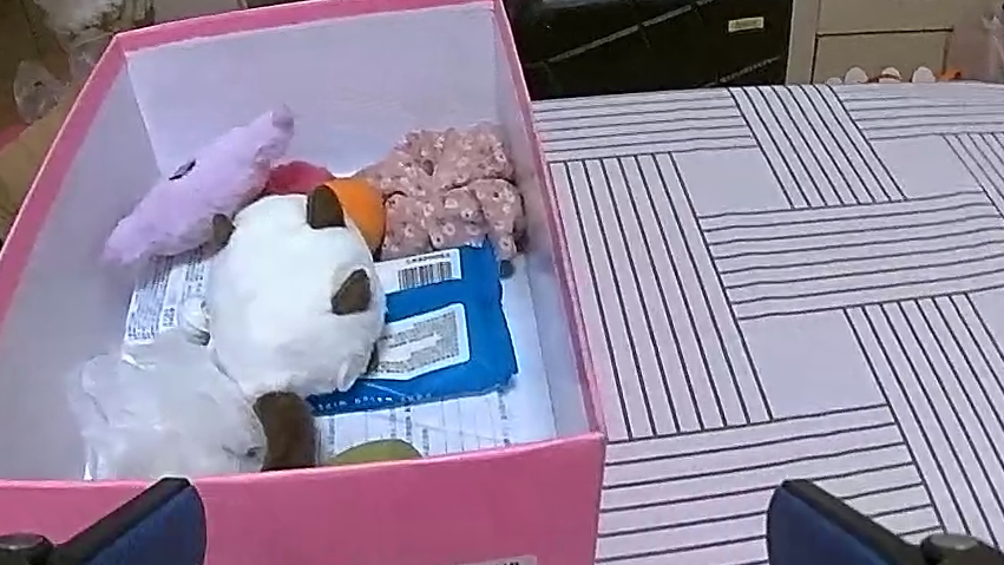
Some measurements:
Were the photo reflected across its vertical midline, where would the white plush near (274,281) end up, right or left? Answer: right
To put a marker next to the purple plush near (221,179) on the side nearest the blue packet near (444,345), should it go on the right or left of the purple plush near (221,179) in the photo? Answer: right
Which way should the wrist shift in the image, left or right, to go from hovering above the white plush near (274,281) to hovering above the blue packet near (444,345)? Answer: right
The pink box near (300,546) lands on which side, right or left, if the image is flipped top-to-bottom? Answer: left
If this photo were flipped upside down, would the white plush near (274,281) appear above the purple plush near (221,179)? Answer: yes
